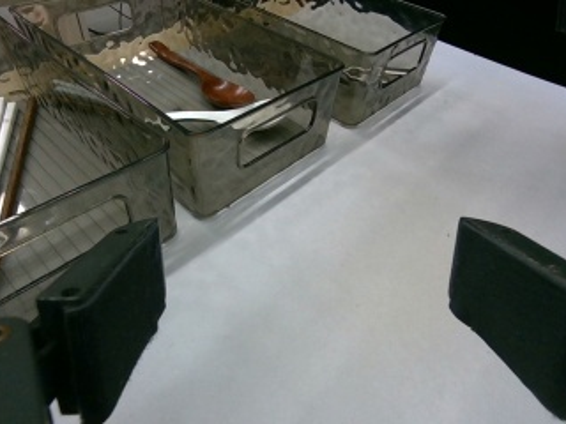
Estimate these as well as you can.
For the point at column 105, row 30 versus the point at column 372, row 188, the deeper object is the point at column 105, row 30.
In the comparison between the point at column 549, row 105 and the point at column 388, row 71, the closer to the camera is the point at column 388, row 71.
In camera coordinates, the point at column 289, row 147 has a depth of 12.2 inches.
The vector from the point at column 384, row 304 to the point at column 289, row 147 has a length of 5.6 inches.
From the lens, the point at column 437, row 370 is about 8.7 inches away.
From the lens, the point at column 384, row 304 is about 9.8 inches away.
Taking depth into account, the point at column 437, row 370 and the point at column 549, row 105 are 15.5 inches apart.
